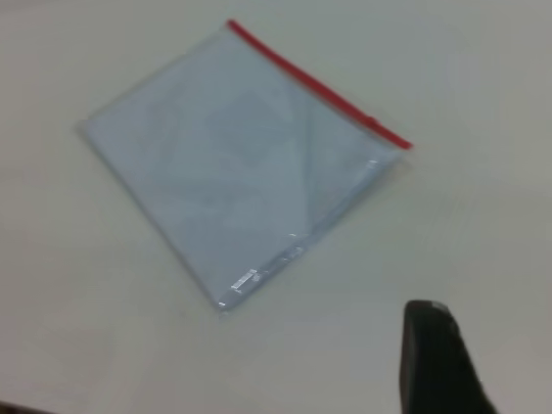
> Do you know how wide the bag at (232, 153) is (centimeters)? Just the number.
23.1
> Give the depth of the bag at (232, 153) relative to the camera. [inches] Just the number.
25.4
